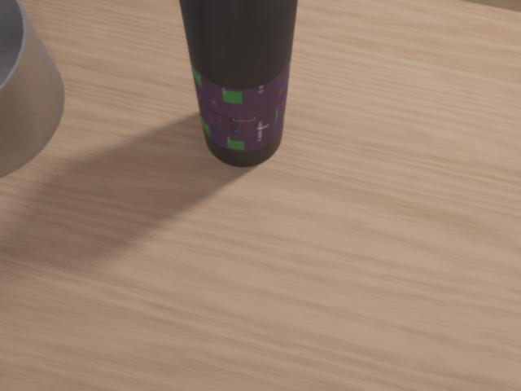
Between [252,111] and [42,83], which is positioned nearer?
[252,111]

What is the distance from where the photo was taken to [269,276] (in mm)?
522

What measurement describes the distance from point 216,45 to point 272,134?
0.16m

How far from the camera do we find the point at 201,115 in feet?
1.68

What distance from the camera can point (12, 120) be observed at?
19.64 inches

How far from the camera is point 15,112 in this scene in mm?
496

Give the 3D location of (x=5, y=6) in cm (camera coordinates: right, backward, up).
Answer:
(-27.5, -55.6, 20.3)

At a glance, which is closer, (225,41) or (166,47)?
(225,41)

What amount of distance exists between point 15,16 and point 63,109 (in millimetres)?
109

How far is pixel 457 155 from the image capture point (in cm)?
57.3

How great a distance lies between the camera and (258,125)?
1.583 feet

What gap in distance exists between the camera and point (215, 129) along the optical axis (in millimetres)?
500

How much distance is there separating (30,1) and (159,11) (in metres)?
0.16

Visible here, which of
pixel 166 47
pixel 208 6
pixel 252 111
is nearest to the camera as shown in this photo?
pixel 208 6

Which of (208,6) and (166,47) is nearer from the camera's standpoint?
(208,6)

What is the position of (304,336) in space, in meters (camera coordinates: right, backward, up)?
(0.042, -0.501, -0.136)

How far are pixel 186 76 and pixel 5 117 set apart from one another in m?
0.20

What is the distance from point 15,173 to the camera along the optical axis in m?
0.56

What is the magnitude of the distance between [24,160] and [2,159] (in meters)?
0.03

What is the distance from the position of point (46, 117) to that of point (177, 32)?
0.19 m

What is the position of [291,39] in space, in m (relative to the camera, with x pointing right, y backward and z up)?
(0.025, -0.405, 0.122)

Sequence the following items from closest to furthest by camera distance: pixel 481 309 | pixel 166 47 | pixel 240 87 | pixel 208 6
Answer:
1. pixel 208 6
2. pixel 240 87
3. pixel 481 309
4. pixel 166 47

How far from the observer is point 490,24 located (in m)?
0.64
